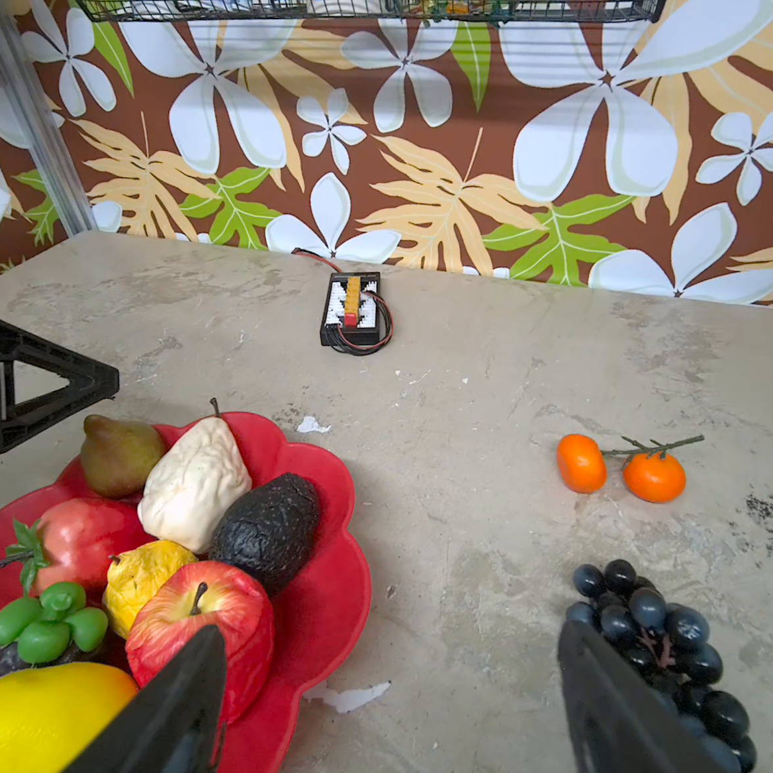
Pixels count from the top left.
To end up at the red flower-shaped fruit bowl at pixel (325, 602), should the small pear-shaped plastic fruit at pixel (122, 448) be nudged left or right?
1: right
2: left
1
Looking across the image horizontally, which side of the dark pebbled avocado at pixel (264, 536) are the gripper fingers on?
1: left
2: right
2
Would the fingertips overshoot the dark pebbled avocado if the gripper advanced 7 cm?
1: Yes
2: No
2
